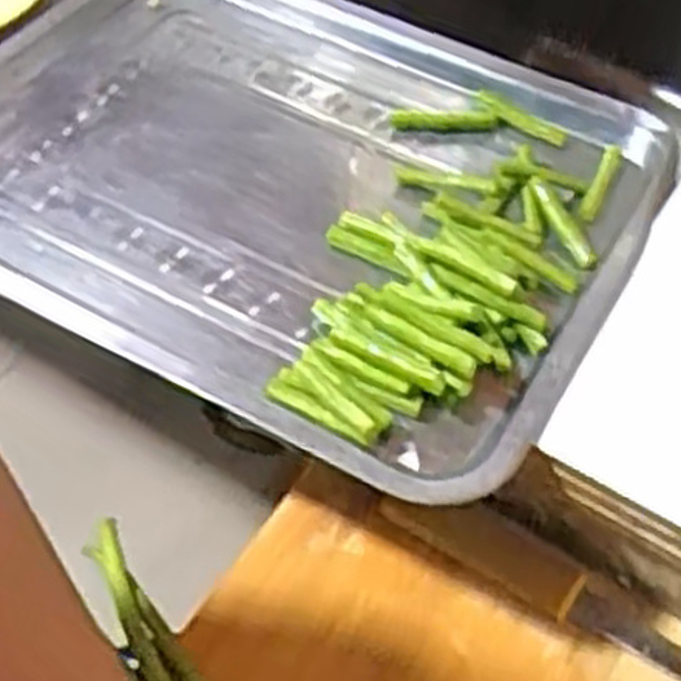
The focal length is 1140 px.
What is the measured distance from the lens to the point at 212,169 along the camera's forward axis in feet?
1.886

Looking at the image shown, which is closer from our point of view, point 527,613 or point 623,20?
point 527,613

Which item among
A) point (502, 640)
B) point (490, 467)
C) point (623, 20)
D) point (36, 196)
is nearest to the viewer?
point (490, 467)

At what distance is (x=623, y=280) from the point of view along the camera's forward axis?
1.671 ft

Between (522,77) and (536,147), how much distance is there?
0.133 ft

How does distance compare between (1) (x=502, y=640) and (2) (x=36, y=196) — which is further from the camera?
(2) (x=36, y=196)

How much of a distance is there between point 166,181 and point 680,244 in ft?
0.821

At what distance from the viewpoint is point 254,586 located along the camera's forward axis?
1.701 ft

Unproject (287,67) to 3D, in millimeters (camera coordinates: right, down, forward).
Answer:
(-28, -149, 620)

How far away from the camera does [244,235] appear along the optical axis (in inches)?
21.49

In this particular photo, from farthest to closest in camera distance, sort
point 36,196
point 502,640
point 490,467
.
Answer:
point 36,196, point 502,640, point 490,467

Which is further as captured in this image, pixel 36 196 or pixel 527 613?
pixel 36 196

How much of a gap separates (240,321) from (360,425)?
3.32 inches

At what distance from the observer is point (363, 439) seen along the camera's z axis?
1.511ft

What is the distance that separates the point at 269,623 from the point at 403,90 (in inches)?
11.13

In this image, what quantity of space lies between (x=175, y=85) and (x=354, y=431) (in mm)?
250

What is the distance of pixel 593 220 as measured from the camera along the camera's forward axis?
0.542m

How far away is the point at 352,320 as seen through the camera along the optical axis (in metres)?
0.489

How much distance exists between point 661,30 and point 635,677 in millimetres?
700

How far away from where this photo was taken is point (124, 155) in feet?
1.894

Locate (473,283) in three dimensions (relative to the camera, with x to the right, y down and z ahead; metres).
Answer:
(0.058, -0.025, 0.494)

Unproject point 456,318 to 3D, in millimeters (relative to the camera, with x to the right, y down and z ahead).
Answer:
(49, -9, 482)

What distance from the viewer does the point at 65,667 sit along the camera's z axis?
35.2 centimetres
